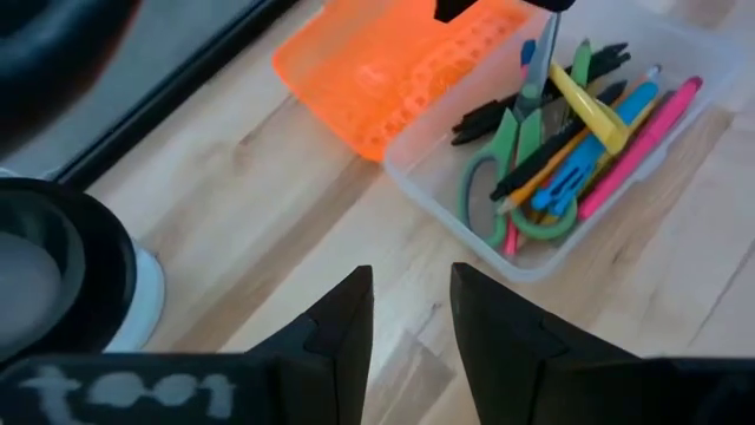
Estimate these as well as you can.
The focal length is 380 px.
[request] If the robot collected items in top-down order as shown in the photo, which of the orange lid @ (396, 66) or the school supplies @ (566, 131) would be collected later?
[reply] the school supplies
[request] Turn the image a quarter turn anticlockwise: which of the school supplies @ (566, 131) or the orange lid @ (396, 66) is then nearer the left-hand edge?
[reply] the orange lid
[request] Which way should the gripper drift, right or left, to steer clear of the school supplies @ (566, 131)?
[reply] left
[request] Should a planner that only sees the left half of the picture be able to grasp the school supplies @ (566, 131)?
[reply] no
